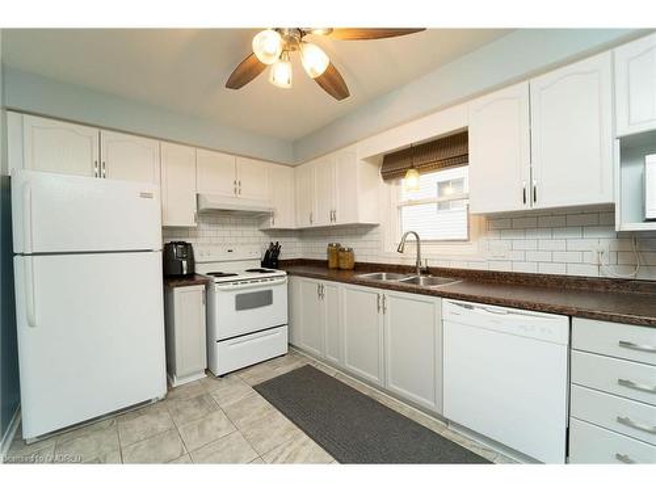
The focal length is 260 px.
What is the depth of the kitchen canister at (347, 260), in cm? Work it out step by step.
Edges: (347, 247), (347, 270)
Actual size ≈ 26.4 cm
Size in the image = 270 - 247 = 23 px
Distance from the camera = focal length * actual size / size in the image = 260 * 26.4 / 23 = 298.4 cm
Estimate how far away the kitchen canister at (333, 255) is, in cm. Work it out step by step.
Edges: (334, 242), (332, 268)
Actual size ≈ 31.3 cm
Size in the image = sqrt((334 - 332)^2 + (268 - 242)^2) = 26 px
Distance from the camera = focal length * actual size / size in the image = 260 * 31.3 / 26 = 313.0 cm
